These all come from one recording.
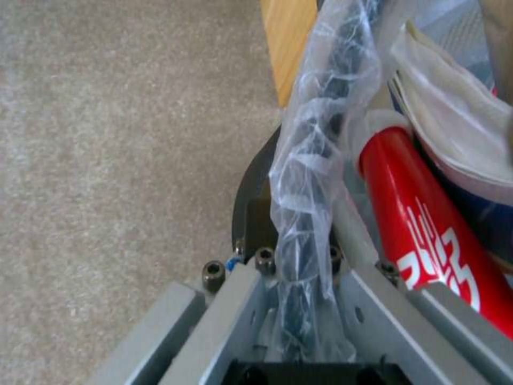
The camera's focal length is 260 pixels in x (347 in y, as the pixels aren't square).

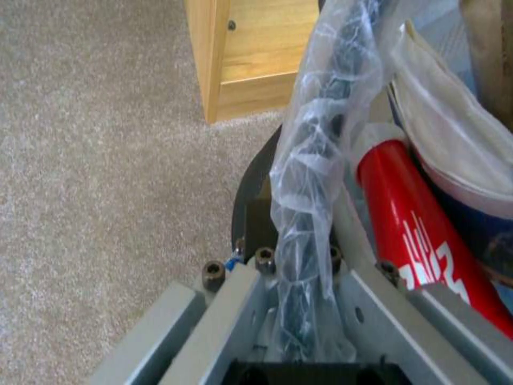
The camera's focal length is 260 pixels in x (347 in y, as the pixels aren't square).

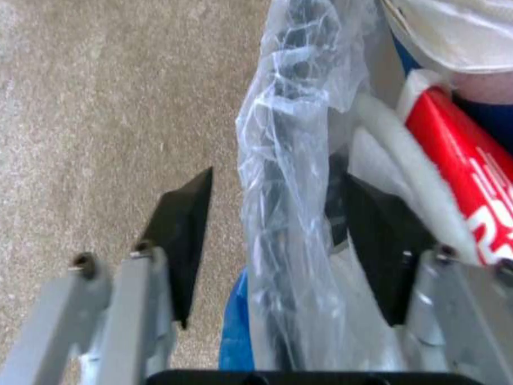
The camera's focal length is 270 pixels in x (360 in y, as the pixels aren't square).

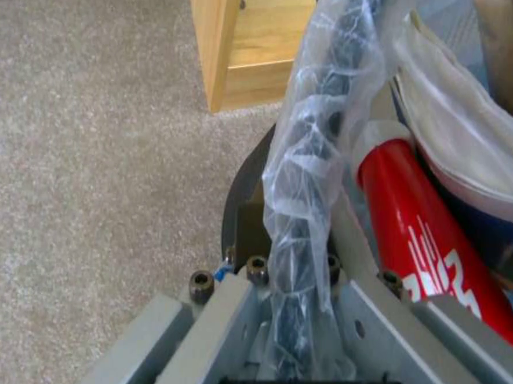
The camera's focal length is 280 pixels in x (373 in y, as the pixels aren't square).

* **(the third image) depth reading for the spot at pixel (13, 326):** 32.3 cm
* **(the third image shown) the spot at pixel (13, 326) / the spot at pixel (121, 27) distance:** 31.2 cm
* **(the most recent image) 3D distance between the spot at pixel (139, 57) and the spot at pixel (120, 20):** 5.6 cm
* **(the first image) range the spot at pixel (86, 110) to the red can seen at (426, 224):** 44.2 cm
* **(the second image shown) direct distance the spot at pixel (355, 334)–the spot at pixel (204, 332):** 5.4 cm
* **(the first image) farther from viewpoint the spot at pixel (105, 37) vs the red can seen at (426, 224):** the spot at pixel (105, 37)
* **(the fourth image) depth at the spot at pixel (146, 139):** 41.3 cm
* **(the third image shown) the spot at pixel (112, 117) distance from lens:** 36.0 cm
